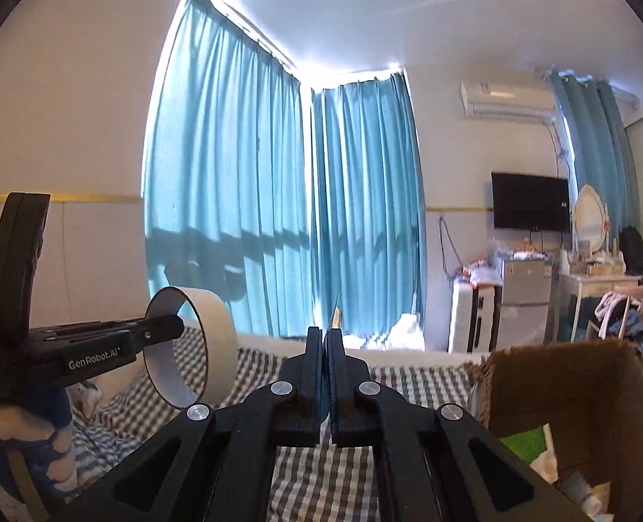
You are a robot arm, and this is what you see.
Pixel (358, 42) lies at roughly 1.560 m from the camera.
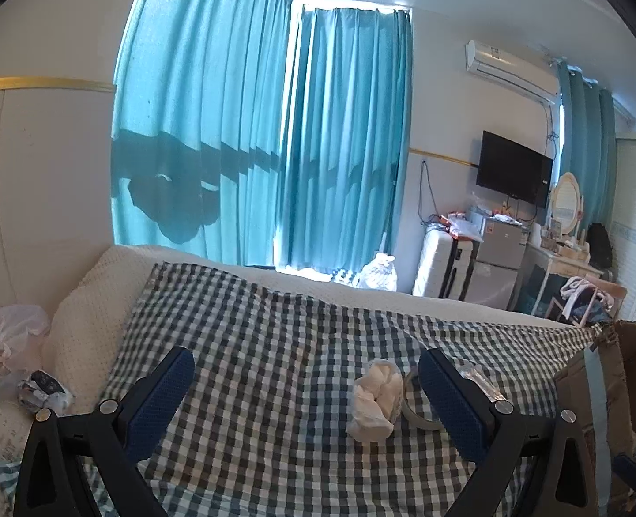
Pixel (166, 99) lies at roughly 0.690 m from the camera.
